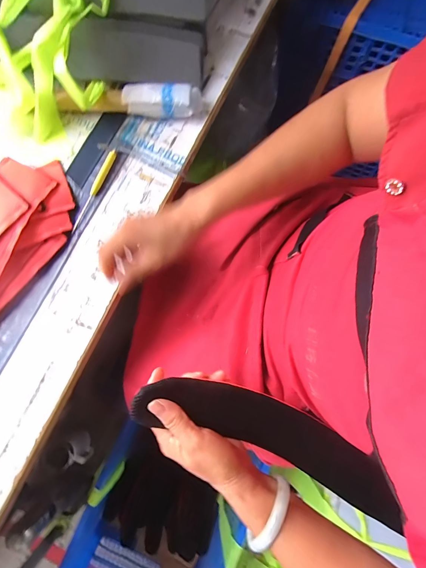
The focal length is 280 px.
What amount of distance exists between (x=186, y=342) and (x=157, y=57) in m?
0.460

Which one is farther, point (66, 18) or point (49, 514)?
point (49, 514)

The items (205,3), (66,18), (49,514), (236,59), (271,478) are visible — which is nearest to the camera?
(271,478)

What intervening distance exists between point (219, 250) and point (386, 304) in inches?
11.79

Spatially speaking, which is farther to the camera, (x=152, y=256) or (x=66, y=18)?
(x=66, y=18)

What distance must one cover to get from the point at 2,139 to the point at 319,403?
0.567 metres

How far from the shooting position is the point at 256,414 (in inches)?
12.56

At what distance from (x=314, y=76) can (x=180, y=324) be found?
2.331ft

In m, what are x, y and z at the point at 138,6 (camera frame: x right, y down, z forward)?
(-0.113, -0.423, 0.421)

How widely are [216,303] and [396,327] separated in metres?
0.309

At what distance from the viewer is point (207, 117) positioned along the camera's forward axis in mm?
452

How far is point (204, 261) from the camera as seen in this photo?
47.9 centimetres

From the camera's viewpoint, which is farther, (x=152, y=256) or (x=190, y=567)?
(x=190, y=567)

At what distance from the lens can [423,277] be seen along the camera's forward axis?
18.4 cm

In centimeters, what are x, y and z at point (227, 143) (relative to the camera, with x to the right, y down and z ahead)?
(4.2, -40.4, 79.6)

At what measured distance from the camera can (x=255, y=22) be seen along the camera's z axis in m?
0.480

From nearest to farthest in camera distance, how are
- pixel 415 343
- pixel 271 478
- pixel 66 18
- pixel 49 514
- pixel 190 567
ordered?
pixel 415 343 → pixel 271 478 → pixel 66 18 → pixel 49 514 → pixel 190 567

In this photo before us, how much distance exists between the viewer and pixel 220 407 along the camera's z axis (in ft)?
1.011

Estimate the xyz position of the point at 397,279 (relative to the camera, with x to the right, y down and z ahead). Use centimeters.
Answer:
(13.3, -0.3, 19.9)

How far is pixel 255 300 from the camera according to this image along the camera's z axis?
40.0 centimetres

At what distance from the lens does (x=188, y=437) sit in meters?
0.274

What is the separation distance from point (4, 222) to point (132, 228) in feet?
0.656

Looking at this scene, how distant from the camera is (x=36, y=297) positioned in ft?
1.298
